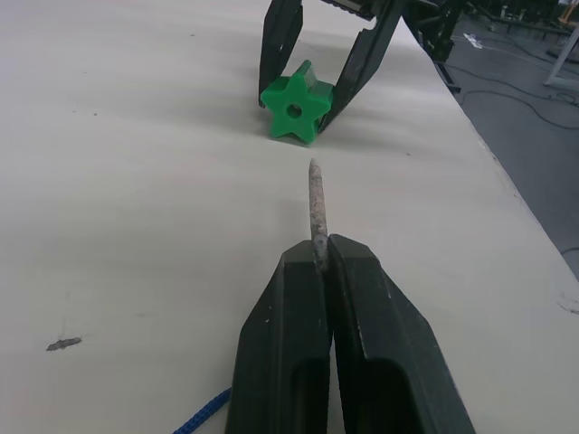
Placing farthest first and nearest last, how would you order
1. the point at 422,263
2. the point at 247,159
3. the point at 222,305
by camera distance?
the point at 247,159 > the point at 422,263 > the point at 222,305

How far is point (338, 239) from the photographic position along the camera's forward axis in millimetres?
90

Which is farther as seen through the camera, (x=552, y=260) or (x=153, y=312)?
(x=552, y=260)

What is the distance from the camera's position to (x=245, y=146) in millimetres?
172

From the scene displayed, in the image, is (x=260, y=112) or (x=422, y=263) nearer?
(x=422, y=263)

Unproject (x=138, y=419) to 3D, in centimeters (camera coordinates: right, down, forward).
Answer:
(-3.4, 4.7, 8.0)

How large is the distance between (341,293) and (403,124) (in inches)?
6.60

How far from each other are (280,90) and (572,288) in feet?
0.473

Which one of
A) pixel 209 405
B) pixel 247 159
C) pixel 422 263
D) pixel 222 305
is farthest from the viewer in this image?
pixel 247 159

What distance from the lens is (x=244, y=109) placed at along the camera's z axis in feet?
0.657

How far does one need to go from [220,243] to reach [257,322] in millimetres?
57

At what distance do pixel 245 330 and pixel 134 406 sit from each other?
39mm

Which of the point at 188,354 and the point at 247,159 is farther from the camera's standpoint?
the point at 247,159

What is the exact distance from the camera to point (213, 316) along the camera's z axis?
0.101 meters

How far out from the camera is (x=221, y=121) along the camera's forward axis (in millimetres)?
186

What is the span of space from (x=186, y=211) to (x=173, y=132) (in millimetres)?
59

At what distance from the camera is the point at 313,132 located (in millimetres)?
176

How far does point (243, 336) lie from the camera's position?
6.7 cm

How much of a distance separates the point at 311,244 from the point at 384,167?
0.319 feet

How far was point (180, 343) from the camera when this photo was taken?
95 mm

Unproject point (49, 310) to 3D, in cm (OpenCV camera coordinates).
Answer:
(-6.6, 2.6, 9.7)

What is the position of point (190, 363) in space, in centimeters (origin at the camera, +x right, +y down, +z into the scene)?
(-2.6, 3.8, 9.1)

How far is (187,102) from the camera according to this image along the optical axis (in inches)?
7.77
